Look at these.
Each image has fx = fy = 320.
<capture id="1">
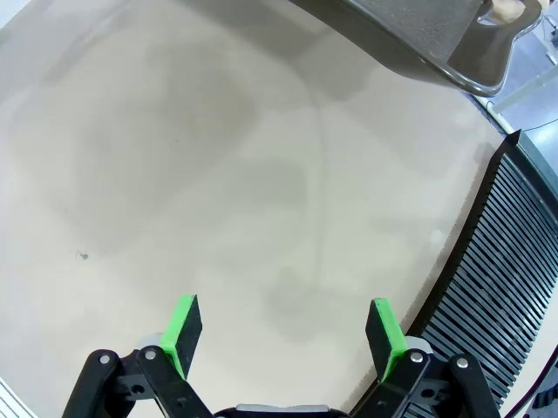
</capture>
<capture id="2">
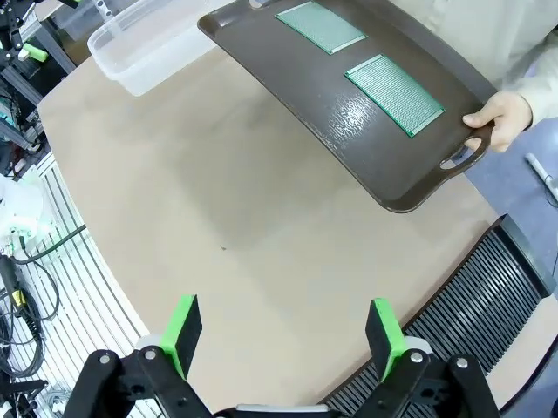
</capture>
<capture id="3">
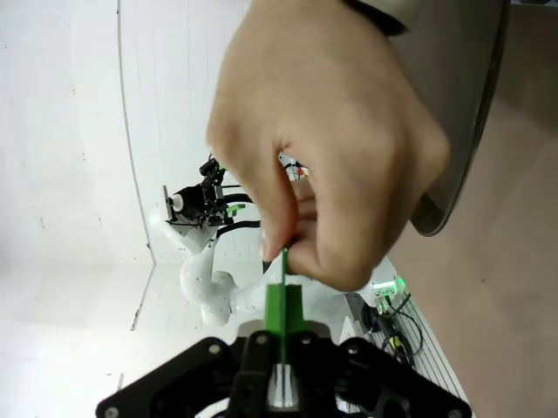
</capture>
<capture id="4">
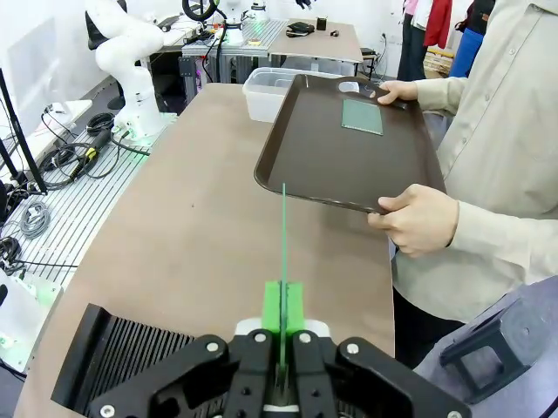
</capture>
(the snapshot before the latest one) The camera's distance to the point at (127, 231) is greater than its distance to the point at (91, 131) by 715 millimeters.
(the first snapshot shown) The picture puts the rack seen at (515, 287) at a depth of 273 millimeters.
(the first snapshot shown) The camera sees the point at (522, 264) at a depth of 277 millimeters.
